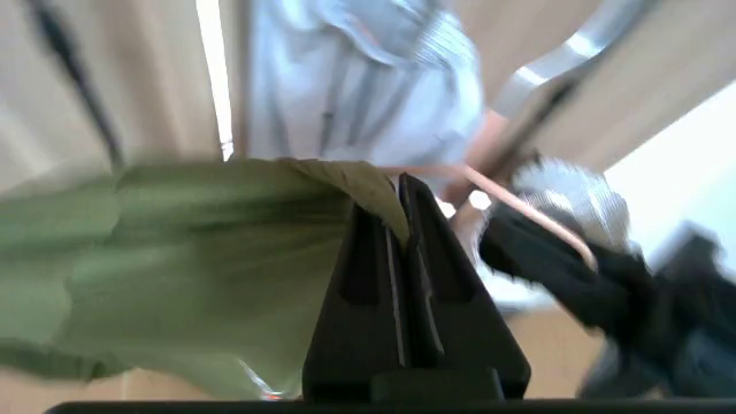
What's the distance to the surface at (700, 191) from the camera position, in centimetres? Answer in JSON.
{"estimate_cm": 113.1}

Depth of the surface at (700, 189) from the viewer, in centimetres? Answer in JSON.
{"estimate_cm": 112.1}

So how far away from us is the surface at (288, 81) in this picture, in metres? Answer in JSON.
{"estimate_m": 0.656}

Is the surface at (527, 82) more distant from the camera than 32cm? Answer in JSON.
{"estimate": true}

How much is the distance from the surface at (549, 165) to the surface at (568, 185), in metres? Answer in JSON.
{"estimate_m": 0.078}

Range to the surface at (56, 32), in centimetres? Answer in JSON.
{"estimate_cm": 43.9}

